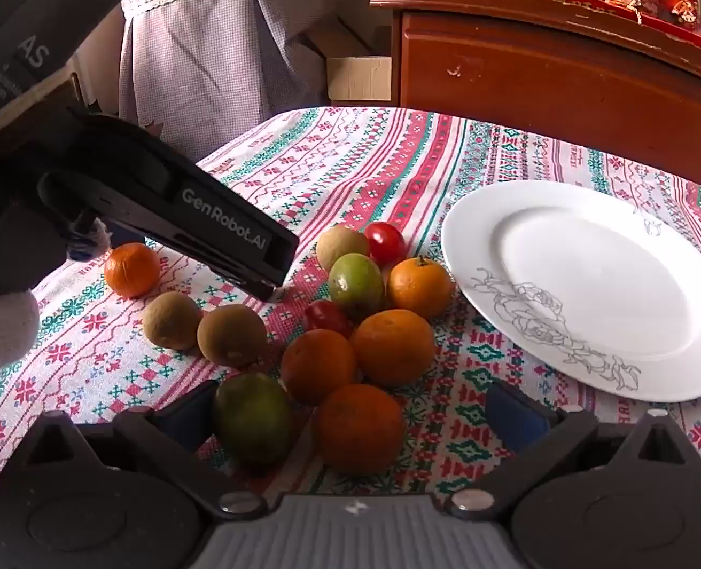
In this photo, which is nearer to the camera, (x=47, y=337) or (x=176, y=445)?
(x=176, y=445)

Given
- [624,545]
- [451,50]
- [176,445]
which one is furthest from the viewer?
[451,50]

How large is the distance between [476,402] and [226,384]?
0.096 meters

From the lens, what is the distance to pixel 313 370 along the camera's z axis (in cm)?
14.1

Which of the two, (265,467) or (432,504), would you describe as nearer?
(432,504)

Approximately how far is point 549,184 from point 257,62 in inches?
17.25

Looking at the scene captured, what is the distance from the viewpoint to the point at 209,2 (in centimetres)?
44.8

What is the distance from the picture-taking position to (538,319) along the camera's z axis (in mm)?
173

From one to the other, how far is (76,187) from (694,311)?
304 millimetres

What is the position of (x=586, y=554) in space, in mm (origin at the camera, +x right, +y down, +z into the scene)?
(33, 37, 38)

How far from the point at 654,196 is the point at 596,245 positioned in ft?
0.512

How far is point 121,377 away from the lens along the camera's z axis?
0.156 metres

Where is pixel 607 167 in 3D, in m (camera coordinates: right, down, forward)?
(0.261, -0.121, 0.332)

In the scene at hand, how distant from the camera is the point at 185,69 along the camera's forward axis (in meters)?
0.509

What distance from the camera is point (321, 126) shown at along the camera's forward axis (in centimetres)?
40.8

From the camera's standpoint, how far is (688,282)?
0.193 metres

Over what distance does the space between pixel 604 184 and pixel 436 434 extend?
309 mm

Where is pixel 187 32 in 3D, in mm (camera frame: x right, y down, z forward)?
(-245, -379, 473)

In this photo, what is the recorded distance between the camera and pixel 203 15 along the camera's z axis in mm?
459

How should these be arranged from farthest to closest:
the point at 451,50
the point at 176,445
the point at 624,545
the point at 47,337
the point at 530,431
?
the point at 451,50 → the point at 47,337 → the point at 530,431 → the point at 176,445 → the point at 624,545

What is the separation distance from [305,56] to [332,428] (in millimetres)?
570

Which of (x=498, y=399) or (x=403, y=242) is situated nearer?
(x=498, y=399)

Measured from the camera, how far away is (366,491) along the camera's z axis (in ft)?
0.396
